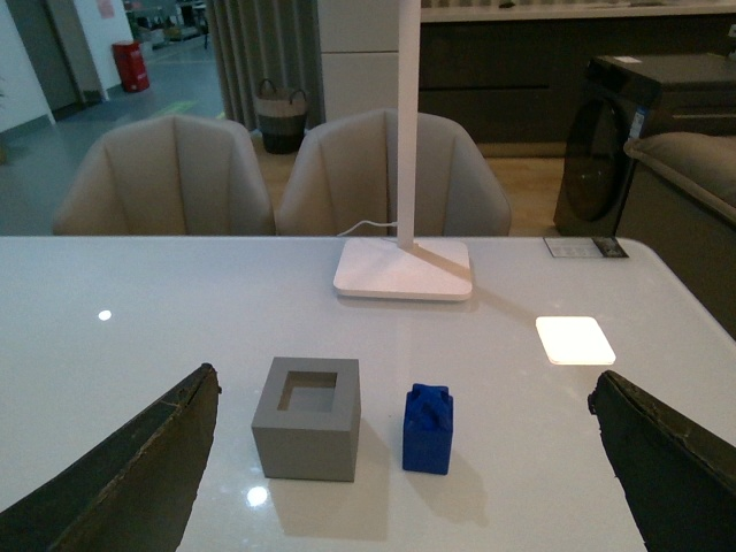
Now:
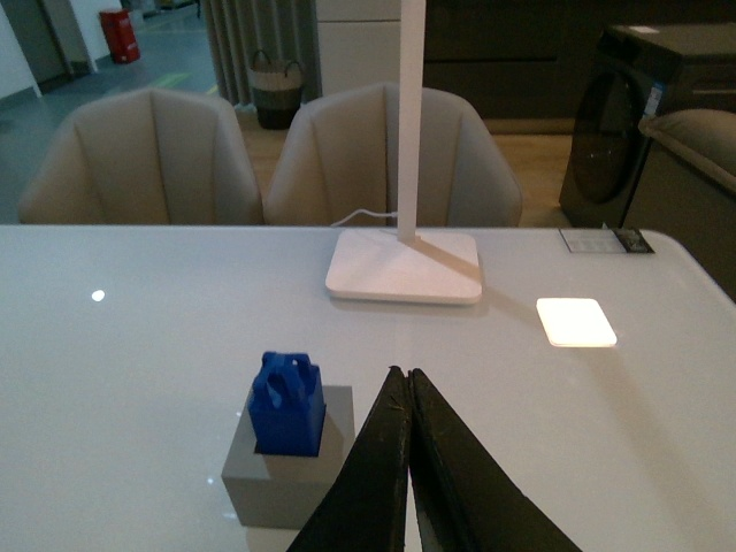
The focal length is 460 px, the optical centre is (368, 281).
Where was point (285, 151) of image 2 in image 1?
[295, 170]
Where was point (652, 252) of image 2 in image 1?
[627, 257]
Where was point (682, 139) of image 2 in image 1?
[663, 159]
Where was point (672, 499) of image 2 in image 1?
hidden
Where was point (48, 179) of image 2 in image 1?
[80, 196]
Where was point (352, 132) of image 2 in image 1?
[356, 153]
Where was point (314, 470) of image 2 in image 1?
[330, 424]
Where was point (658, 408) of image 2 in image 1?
hidden
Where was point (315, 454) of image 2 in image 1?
[329, 411]
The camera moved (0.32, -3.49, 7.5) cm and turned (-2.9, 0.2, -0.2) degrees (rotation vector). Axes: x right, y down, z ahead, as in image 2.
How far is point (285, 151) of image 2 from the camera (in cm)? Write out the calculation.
Match in image 1: (295, 170)
Lens distortion: small
With the camera's turn undone = (295, 170) rotated by (2.9, -0.2, 0.2) degrees = (293, 145)
Disparity in x = 293 − 285 = 8 px, too small to triangulate
Estimated depth ≈ 85.4 cm
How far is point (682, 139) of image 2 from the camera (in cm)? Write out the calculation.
Match in image 1: (663, 159)
Lens distortion: small
With the camera's turn undone = (663, 159) rotated by (2.9, -0.2, 0.2) degrees = (666, 135)
Disparity in x = 666 − 682 = -16 px
Pixels from centre = 666 − 368 = 298 px
Depth = (focal length × move right − pixels from centre × move ahead) ÷ disparity = (460 × 0.32 − 298 × 7.5) ÷ (-16) = (147.2 − 2235) ÷ (-16) = -2087.8 ÷ (-16) = 130.5 cm
